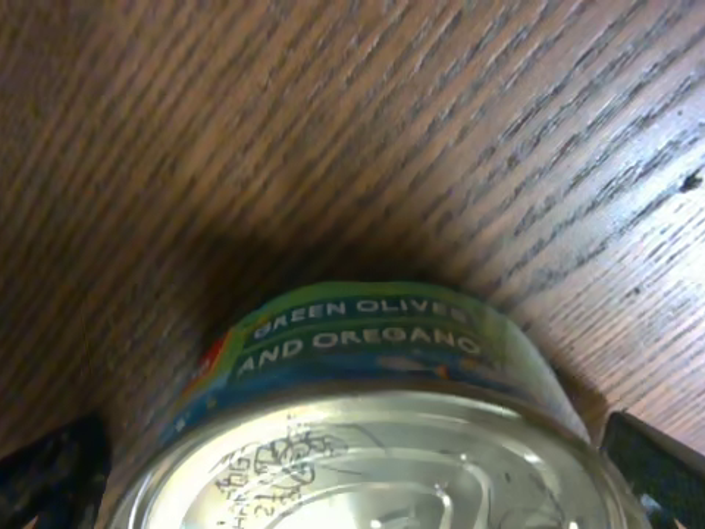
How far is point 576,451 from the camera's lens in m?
0.06

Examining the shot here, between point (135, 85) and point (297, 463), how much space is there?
0.06 meters

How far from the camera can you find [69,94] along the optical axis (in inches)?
2.86

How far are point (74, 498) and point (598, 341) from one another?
3.92 inches

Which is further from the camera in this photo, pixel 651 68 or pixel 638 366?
pixel 638 366

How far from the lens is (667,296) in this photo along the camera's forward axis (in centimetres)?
8.5

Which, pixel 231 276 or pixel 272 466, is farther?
pixel 231 276

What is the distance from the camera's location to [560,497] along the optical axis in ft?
0.21

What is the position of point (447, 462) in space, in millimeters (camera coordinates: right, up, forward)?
(12, -25, 61)

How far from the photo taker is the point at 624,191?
7.8 cm

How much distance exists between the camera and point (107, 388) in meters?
0.10

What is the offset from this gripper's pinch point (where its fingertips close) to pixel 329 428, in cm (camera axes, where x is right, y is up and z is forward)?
(-0.4, 1.4, -3.6)

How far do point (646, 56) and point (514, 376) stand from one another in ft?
0.17

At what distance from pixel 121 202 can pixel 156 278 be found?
1.5 cm

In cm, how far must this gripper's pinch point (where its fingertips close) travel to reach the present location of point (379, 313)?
3.7

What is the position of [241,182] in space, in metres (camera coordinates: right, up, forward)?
(-0.018, 0.013, 0.078)

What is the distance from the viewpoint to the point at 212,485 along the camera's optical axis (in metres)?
0.06

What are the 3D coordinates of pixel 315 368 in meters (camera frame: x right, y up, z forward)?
(-0.005, -0.013, 0.061)

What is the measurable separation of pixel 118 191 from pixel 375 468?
0.195 feet

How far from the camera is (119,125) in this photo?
0.244 ft

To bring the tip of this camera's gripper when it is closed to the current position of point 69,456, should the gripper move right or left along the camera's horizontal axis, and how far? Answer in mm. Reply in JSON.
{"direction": "left", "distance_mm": 50}

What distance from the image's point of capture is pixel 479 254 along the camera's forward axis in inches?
3.25

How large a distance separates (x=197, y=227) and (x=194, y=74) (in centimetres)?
2.4
